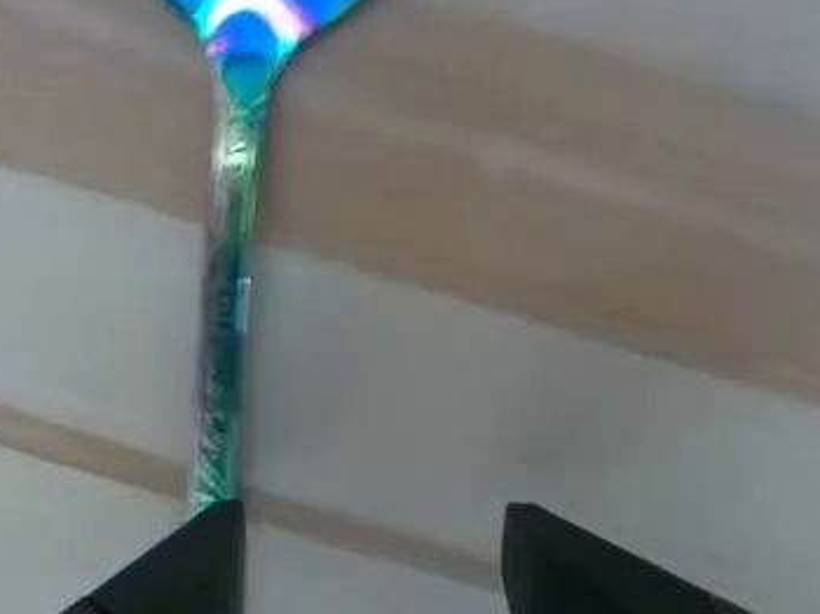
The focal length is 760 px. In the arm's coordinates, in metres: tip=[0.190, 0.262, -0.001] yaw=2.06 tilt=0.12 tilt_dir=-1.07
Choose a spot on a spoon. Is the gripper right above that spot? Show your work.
Spoon: pixel (258, 15)
Going straight down, the gripper lands at: (384, 504)
Offset right in the picture ≈ -0.018 m
Offset up in the picture ≈ 0.068 m
Picture right, in the arm's axes = (cos(yaw), sin(yaw)) = (cos(2.06), sin(2.06)) = (-0.470, 0.883)
Picture up, in the arm's axes = (-sin(yaw), cos(yaw)) = (-0.883, -0.470)
Move = offset right × picture right + offset up × picture up = -0.018 × (-0.470, 0.883) + 0.068 × (-0.883, -0.470) = (-0.052, -0.048) m
New position = tip + move = (0.190, 0.262) + (-0.052, -0.048) = (0.138, 0.214) m
Distance to move = √((-0.052)² + (-0.048)²) = 0.071 m
Lined up (within 0.02 m)? 0.071 ≥ 0.02, so no
